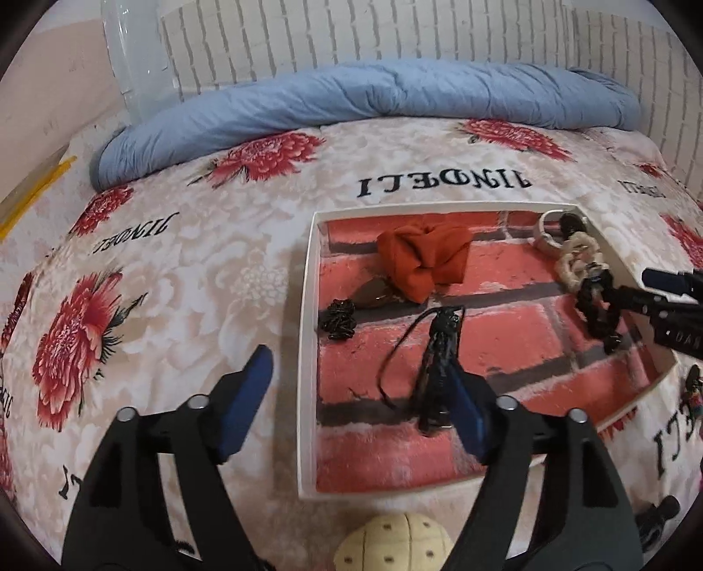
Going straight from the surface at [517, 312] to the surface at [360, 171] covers 30.3 centimeters.
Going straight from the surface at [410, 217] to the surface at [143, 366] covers 30.4 centimeters.
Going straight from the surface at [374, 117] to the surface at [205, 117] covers 44.5 centimeters.
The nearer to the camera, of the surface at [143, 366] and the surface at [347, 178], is the surface at [143, 366].
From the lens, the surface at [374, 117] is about 59.6 centimeters away.
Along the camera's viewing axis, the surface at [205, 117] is 54.6 centimeters out.
